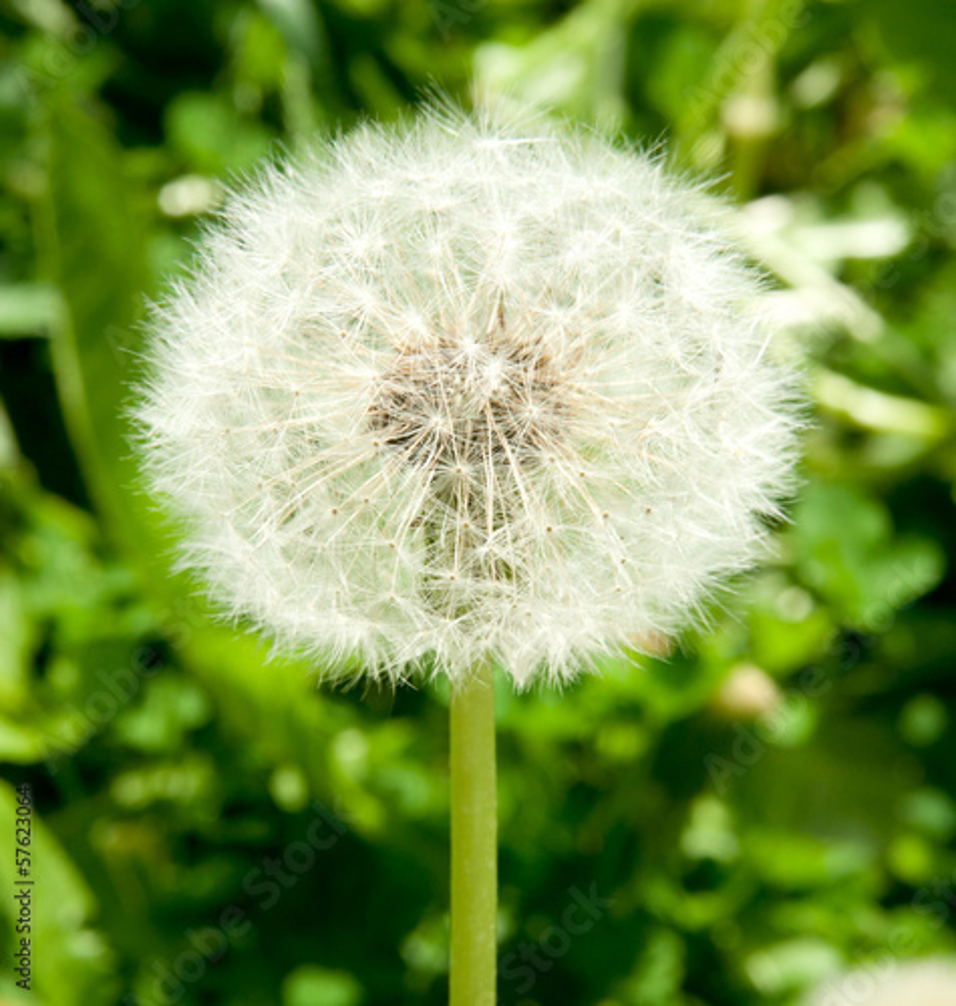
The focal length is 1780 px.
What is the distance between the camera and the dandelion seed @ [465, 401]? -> ~5 inches
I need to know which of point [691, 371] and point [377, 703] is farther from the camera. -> point [377, 703]
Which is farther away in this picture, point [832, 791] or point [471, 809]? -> point [832, 791]
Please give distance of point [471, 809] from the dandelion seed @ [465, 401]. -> ~1 inch
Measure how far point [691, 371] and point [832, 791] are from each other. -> ~3 inches
